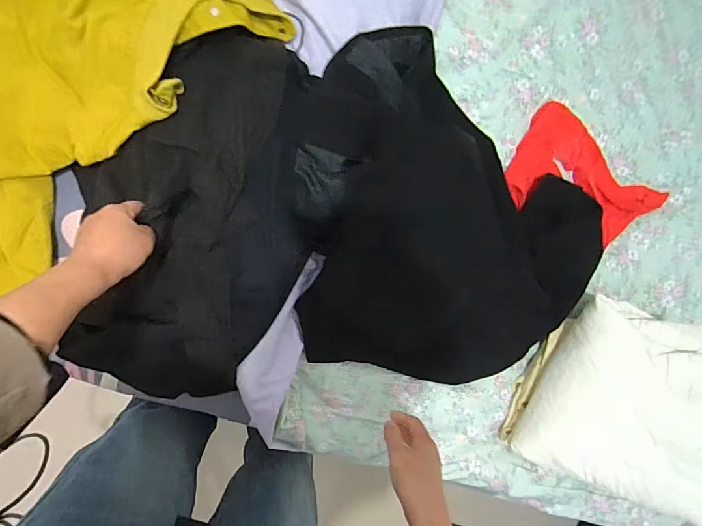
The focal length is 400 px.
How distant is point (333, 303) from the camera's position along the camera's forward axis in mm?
595

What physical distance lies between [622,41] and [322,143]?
1.730 feet

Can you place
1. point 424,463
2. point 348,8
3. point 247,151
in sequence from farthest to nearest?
point 348,8 > point 247,151 > point 424,463

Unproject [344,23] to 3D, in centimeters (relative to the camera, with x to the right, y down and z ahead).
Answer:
(-0.9, -32.7, 54.8)

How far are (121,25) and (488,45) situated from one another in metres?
0.501

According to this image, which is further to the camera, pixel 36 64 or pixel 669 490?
pixel 669 490

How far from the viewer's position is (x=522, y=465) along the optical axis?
671 mm

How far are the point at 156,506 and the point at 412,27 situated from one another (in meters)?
0.695

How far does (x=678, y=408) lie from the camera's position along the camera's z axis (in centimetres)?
55.6

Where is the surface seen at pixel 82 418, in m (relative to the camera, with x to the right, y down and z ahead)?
(-0.670, 0.389, 1.005)

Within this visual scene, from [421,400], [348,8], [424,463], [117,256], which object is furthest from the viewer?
[421,400]

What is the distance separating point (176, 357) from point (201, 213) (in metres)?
0.202

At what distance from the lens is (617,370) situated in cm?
56.0

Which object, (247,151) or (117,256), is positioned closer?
(117,256)

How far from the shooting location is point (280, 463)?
653 millimetres

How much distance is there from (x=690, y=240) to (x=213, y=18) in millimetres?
782

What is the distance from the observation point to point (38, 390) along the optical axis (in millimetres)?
284

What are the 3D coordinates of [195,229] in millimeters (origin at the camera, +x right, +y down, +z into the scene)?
(-192, -41, 496)

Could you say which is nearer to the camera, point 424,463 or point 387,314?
point 424,463

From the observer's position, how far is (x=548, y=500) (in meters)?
0.673

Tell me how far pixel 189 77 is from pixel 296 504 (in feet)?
1.968

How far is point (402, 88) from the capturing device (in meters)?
0.570

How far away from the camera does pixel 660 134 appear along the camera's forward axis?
26.51 inches
